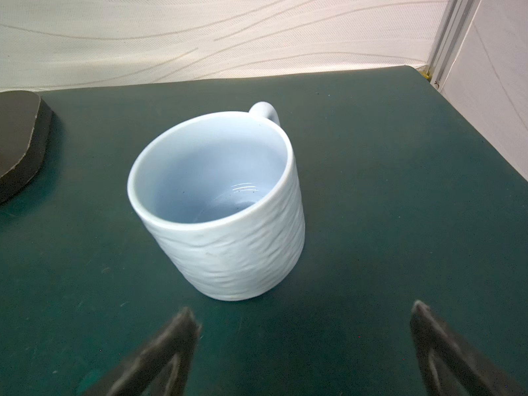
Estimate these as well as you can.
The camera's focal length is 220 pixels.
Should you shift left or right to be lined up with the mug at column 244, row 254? Pretty sure it's left.
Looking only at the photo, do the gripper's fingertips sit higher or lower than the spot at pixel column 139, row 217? The gripper's fingertips are lower in the photo.
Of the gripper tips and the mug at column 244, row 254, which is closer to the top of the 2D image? The mug at column 244, row 254 is nearer the top of the 2D image than the gripper tips.
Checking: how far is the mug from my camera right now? Roughly 133 mm.
